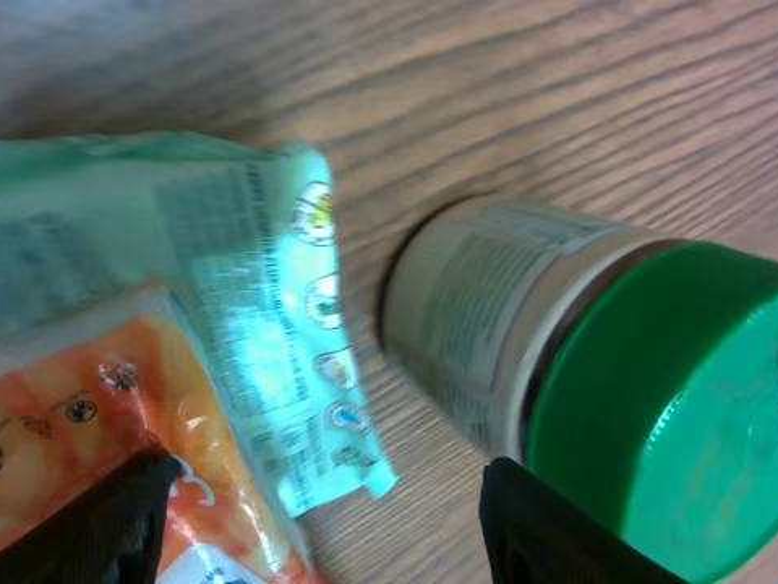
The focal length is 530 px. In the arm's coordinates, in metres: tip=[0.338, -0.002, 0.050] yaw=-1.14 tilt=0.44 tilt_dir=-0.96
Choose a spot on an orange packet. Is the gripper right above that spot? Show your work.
Orange packet: pixel (42, 438)
Spot straight below the gripper: (267, 394)
Error right in the picture ≈ -0.045 m
Error up in the picture ≈ 0.007 m (measured in the arm's xy plane; from this camera angle, the point appears below the landing spot)
Picture right, in the arm's axes = (cos(yaw), sin(yaw)) = (cos(-1.14), sin(-1.14)) = (0.418, -0.909)
Picture up, in the arm's axes = (-sin(yaw), cos(yaw)) = (0.909, 0.418)
Move = error right × picture right + error up × picture up = -0.045 × (0.418, -0.909) + 0.007 × (0.909, 0.418) = (-0.012, 0.044) m
New position = tip + move = (0.338, -0.002) + (-0.012, 0.044) = (0.326, 0.042) m
Distance to move = √((-0.012)² + 0.044²) = 0.046 m
Lined up (within 0.02 m)? 0.046 ≥ 0.02, so no
